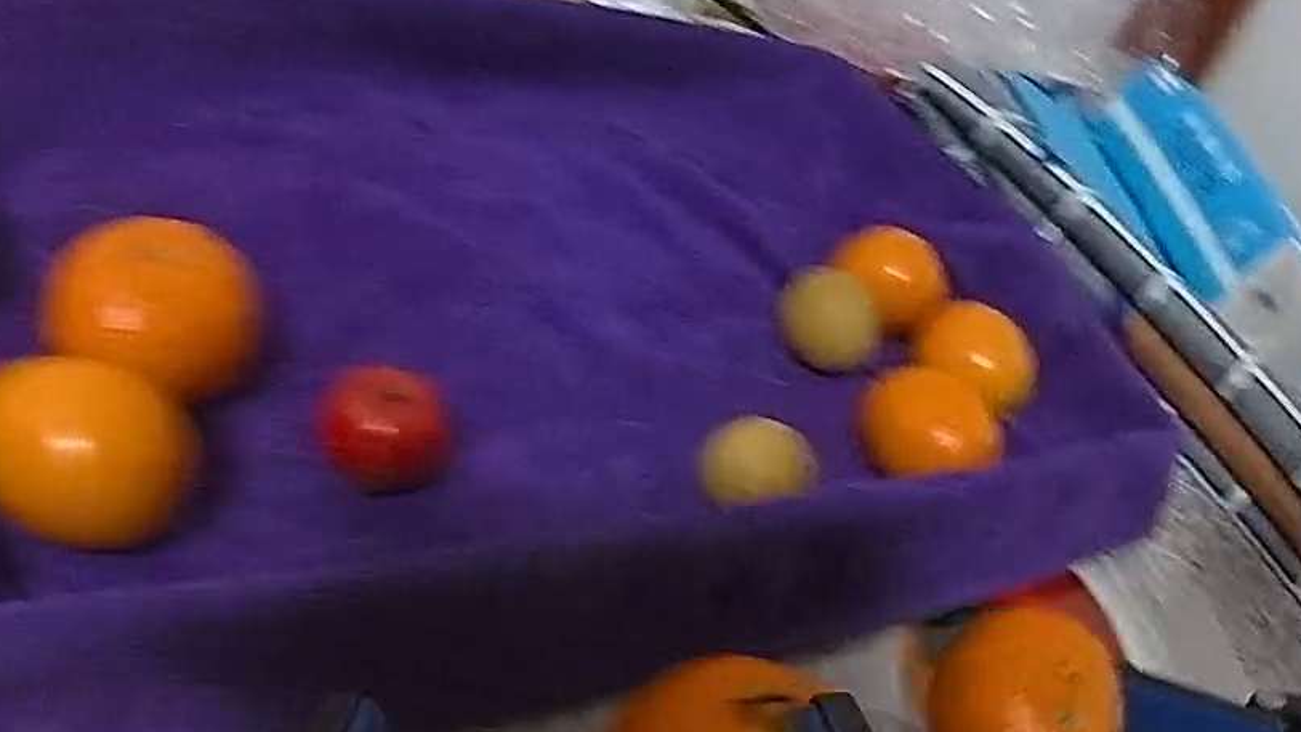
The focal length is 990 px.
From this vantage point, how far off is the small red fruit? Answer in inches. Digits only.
6.9
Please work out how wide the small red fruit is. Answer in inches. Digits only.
1.0
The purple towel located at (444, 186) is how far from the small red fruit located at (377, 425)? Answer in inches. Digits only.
4.3
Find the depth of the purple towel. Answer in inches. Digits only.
10.3
